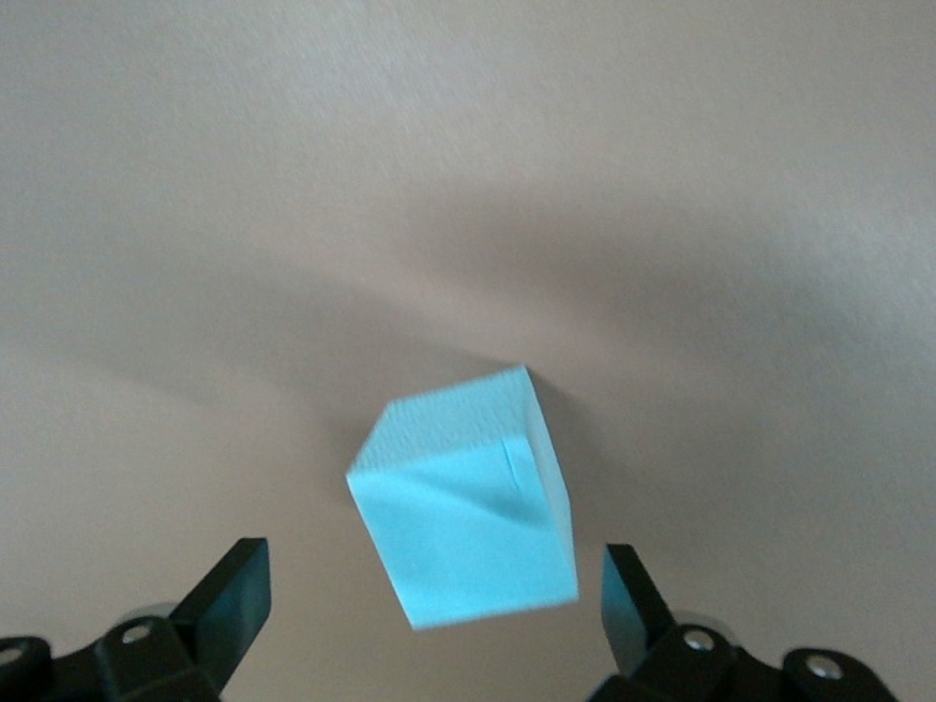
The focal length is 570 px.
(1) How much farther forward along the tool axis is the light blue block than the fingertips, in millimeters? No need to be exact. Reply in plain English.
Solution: 10 millimeters.
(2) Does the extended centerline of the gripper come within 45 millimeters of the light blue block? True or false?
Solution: true
